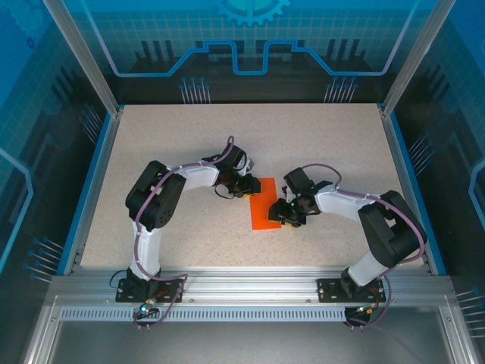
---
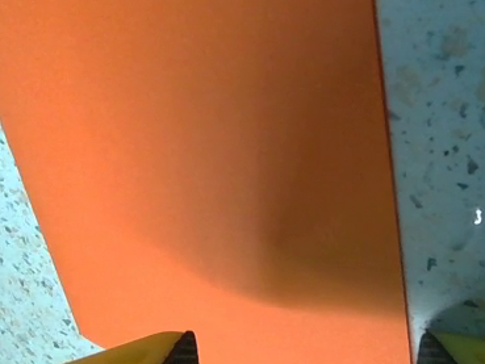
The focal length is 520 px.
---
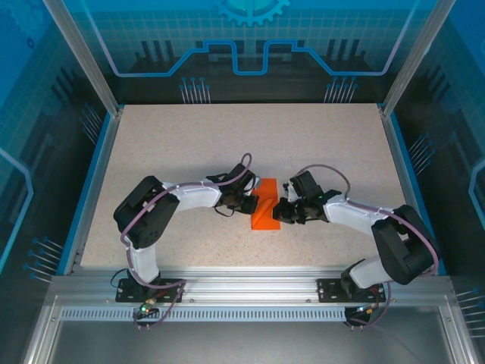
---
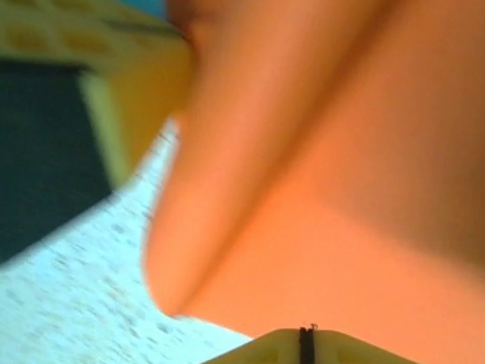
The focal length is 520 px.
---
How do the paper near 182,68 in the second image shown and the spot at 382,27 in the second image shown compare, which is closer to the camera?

the spot at 382,27 in the second image shown

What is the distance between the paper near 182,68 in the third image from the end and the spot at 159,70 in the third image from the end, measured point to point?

around 0.6 centimeters

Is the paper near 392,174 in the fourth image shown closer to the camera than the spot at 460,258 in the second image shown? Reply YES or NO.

NO

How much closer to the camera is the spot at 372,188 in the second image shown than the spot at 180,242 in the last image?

5.8 centimeters

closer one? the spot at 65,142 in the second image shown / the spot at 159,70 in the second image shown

the spot at 159,70 in the second image shown

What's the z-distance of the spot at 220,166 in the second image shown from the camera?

around 9.9 centimeters

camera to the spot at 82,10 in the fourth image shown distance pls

around 12.9 centimeters

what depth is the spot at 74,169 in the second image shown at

around 12.6 centimeters

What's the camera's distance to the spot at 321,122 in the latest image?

around 11.8 centimeters

